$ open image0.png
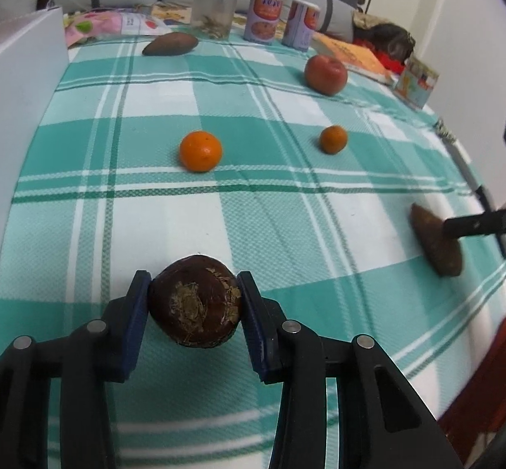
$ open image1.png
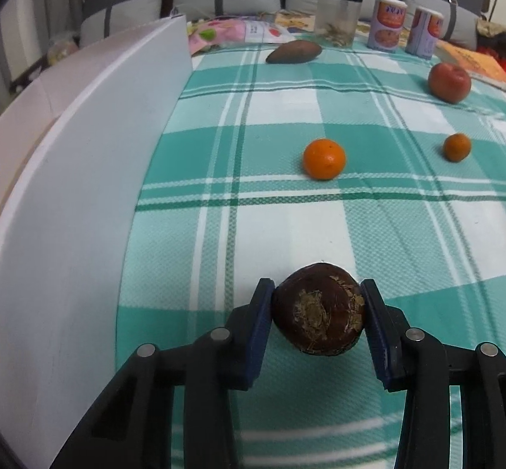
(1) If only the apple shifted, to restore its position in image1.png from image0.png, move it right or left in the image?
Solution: Right
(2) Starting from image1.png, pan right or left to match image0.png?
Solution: Right
